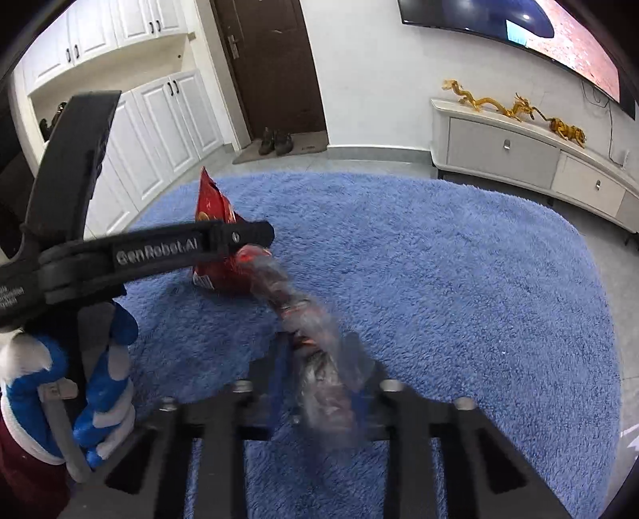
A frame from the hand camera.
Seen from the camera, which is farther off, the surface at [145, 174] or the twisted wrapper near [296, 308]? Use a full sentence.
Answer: Of the pair the surface at [145, 174] and the twisted wrapper near [296, 308], the one farther out is the surface at [145, 174].
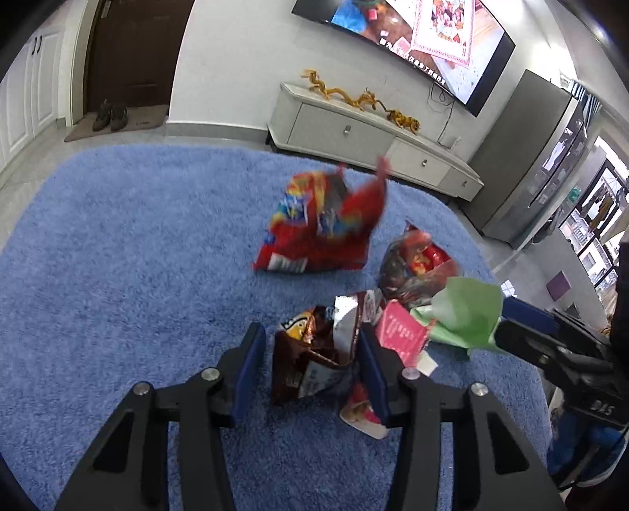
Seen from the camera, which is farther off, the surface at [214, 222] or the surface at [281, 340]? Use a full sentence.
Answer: Of the pair the surface at [214, 222] and the surface at [281, 340], the one farther out is the surface at [214, 222].
